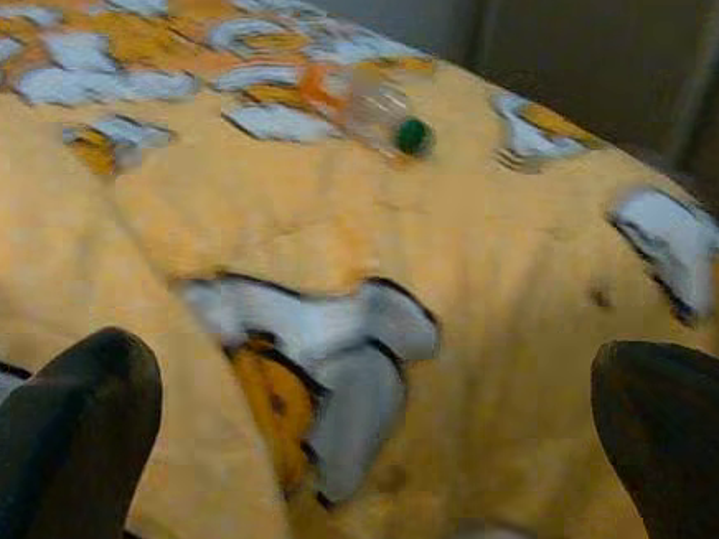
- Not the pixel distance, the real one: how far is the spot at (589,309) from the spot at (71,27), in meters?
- 0.762 m.
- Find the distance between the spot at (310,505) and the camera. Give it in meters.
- 0.409 m.
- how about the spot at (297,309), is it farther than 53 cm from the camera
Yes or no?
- No.
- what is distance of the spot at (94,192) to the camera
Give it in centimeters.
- 40.1 cm.
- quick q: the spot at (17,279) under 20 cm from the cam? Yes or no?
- No.
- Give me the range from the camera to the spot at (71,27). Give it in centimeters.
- 88.6 cm.
